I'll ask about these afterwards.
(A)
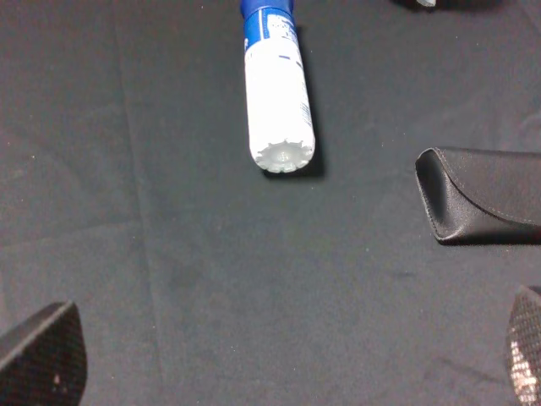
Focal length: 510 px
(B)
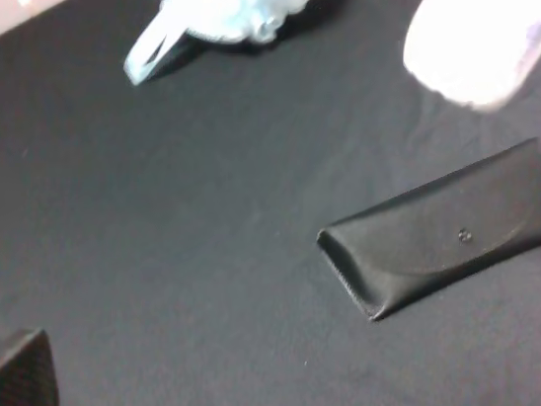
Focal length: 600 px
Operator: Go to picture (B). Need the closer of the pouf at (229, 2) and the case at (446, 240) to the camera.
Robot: The nearer one is the case.
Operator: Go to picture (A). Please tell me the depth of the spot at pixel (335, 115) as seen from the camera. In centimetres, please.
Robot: It's 45.2 centimeters away.
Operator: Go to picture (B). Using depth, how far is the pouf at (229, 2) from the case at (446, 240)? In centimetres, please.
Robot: It comes to 25.4 centimeters.
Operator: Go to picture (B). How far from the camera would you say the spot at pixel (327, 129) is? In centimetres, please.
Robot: About 49.7 centimeters from the camera.
